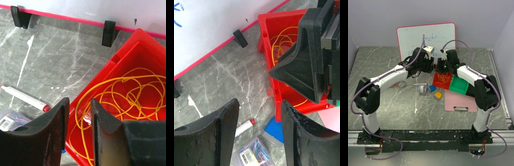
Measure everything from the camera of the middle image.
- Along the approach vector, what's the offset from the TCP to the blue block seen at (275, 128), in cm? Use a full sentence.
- The forward offset of the blue block seen at (275, 128) from the gripper's fingertips along the tool axis is 3.1 cm.
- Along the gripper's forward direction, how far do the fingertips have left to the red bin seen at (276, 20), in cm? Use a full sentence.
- Moving straight along its axis, the tool tip reaches the level of the red bin seen at (276, 20) after 15.5 cm.
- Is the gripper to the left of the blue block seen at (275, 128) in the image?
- Yes
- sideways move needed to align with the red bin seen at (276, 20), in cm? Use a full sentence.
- Centering the tool tip on the red bin seen at (276, 20) calls for a sideways translation of 2.3 cm to the right.
